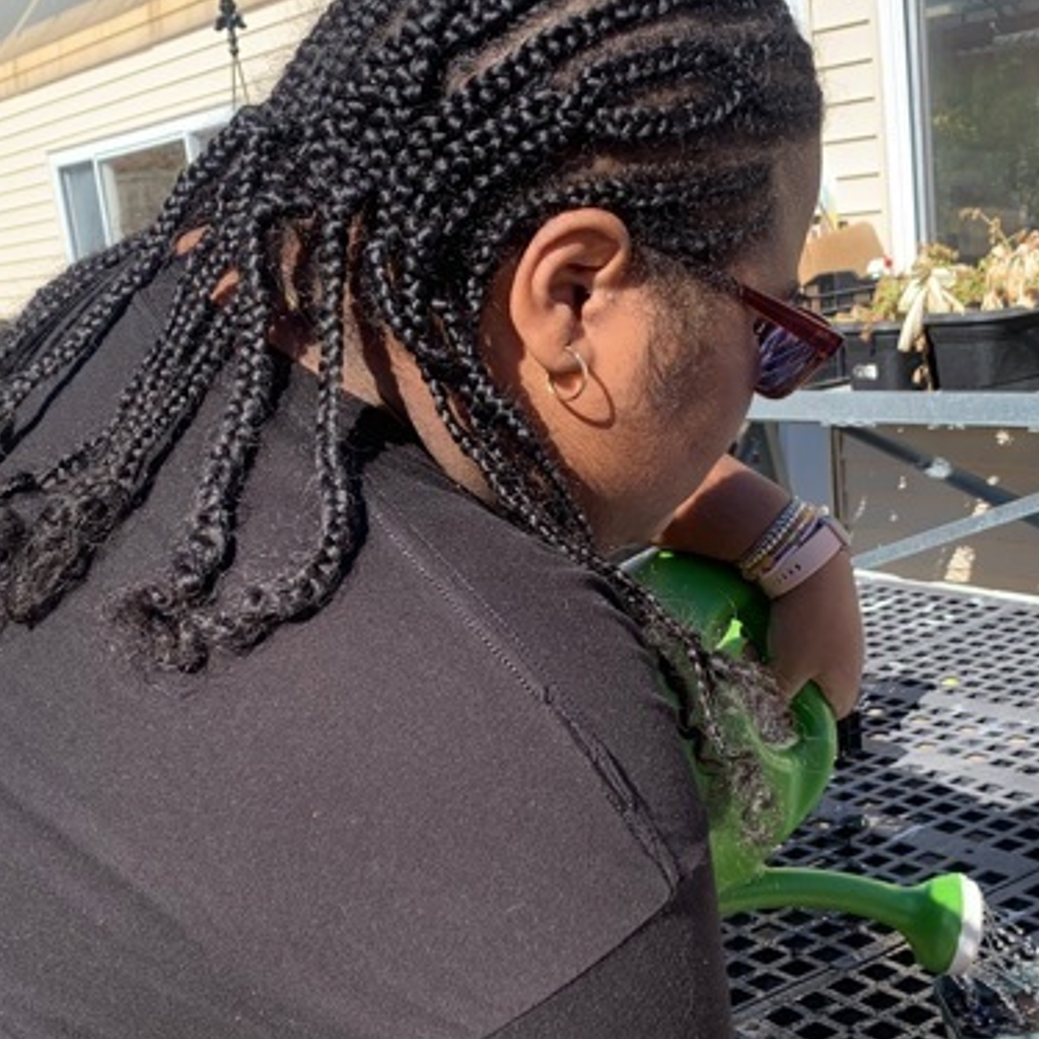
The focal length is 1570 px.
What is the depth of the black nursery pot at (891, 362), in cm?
448.4
